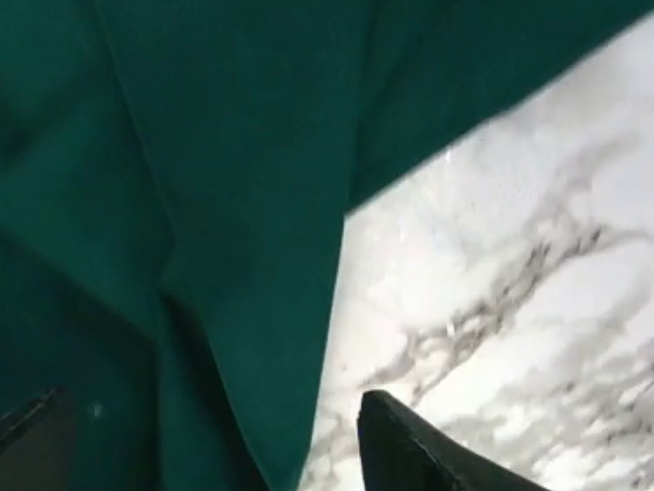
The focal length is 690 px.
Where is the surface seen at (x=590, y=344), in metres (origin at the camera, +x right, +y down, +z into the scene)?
(0.099, 0.038, 0.271)

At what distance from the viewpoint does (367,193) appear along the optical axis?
0.769 feet

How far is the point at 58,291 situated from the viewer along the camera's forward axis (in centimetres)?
21.7

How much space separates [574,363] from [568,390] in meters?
0.011

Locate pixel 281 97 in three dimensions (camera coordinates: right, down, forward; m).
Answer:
(-0.014, -0.045, 0.217)

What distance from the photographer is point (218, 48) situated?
0.210 metres

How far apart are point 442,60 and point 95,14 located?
10.7 centimetres

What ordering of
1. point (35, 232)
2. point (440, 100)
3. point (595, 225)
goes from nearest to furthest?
point (35, 232), point (440, 100), point (595, 225)

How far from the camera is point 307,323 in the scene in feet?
0.772

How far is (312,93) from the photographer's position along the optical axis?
0.720 ft

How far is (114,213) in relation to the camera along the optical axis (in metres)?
0.217

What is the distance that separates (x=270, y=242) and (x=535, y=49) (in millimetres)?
102

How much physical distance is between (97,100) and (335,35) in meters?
0.075

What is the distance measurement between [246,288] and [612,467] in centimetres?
17.8

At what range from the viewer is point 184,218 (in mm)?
217

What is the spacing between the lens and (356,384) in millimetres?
258

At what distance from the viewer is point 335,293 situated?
24.5 centimetres

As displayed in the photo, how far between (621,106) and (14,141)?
0.645 ft

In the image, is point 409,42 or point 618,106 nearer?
point 409,42

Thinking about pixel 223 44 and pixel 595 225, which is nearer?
pixel 223 44

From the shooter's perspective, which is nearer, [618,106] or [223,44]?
[223,44]

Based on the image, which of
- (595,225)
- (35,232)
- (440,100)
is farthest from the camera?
(595,225)

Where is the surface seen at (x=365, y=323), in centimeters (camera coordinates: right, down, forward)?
(1.4, 2.8, 25.1)
